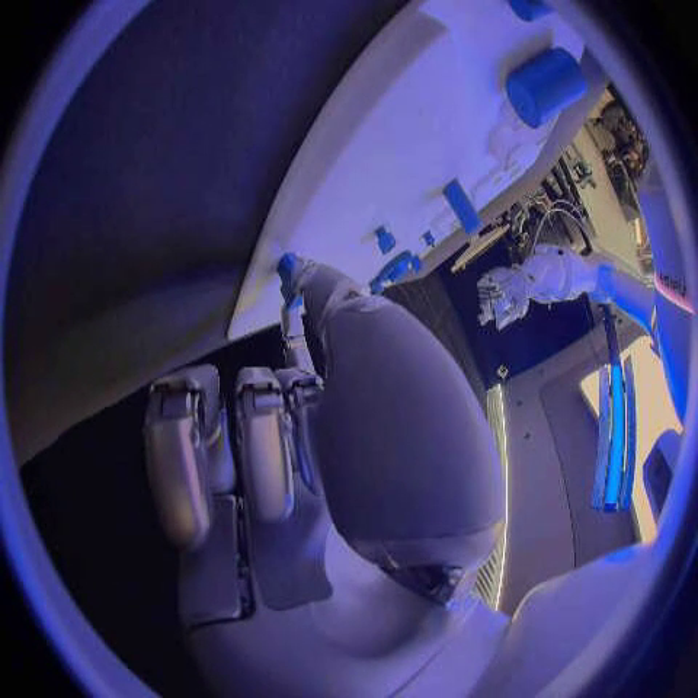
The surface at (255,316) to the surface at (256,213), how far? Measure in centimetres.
About 9.5 centimetres
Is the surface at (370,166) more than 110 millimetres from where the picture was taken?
No
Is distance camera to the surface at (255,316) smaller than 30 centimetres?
Yes
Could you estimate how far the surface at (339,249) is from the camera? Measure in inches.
About 5.2 inches
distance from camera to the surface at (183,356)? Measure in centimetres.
About 14.6 centimetres
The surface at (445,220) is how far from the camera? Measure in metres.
About 0.220 metres
